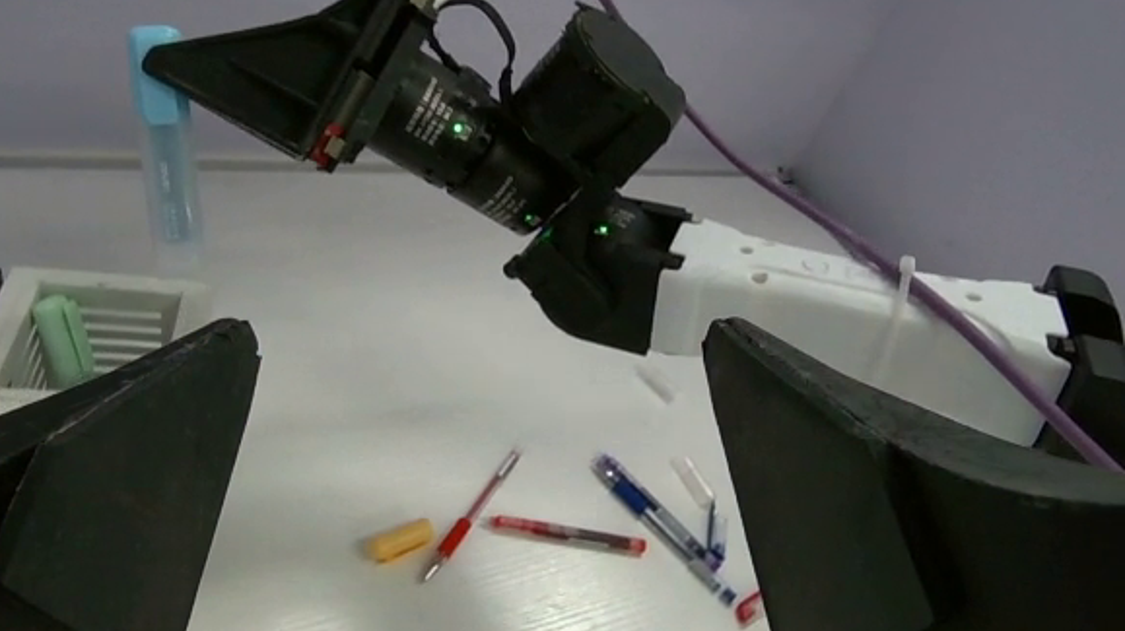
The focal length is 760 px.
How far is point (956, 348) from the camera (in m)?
0.342
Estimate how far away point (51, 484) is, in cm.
8.5
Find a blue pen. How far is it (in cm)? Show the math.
Position in the image: (700, 560)
Edges: (597, 456), (736, 597)
Apparent size = sqrt((736 - 597)^2 + (597 - 456)^2) = 198 px
Actual size ≈ 13.8 cm
Depth = focal length * actual size / apparent size = 760 * 13.8 / 198 = 53.0 cm
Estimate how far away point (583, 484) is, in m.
0.577
